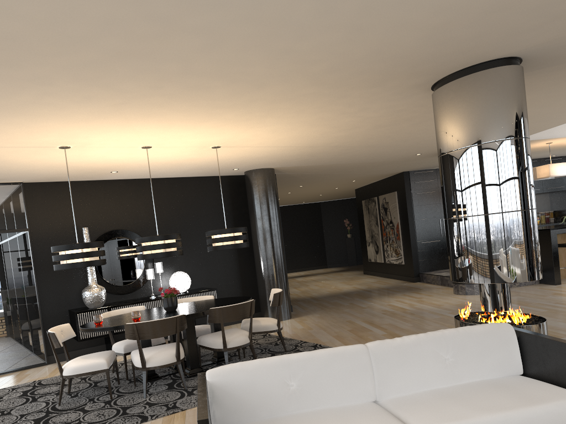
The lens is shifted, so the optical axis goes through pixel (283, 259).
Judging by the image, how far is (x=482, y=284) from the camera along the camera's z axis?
442cm

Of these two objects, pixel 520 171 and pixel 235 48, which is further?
pixel 520 171

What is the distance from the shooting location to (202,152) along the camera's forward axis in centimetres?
647

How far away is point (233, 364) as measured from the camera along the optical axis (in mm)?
2828

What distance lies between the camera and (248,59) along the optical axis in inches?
132

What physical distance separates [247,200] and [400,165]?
12.0 feet

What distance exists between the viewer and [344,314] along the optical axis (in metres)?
8.67

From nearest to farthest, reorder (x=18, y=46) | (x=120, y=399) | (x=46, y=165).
(x=18, y=46) < (x=120, y=399) < (x=46, y=165)

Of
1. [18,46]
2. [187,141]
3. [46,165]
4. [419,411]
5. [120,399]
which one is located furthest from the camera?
[46,165]

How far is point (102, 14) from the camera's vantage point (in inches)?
98.3

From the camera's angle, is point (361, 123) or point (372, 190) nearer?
point (361, 123)

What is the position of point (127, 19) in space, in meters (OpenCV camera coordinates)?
(-0.82, -1.27, 2.58)

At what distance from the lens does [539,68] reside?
4.38m

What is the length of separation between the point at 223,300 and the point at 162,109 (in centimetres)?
273

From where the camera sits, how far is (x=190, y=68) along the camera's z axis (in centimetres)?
339

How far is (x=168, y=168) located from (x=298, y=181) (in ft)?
14.6

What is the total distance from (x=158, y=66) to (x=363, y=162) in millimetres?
6506

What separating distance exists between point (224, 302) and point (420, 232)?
730 cm

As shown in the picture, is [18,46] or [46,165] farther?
[46,165]

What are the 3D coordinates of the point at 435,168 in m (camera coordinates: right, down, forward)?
(3.75, -2.22, 12.01)

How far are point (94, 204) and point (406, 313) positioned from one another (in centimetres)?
535

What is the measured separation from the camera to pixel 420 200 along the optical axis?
39.2ft

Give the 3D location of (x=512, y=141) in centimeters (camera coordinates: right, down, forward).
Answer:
(187, -96, 399)
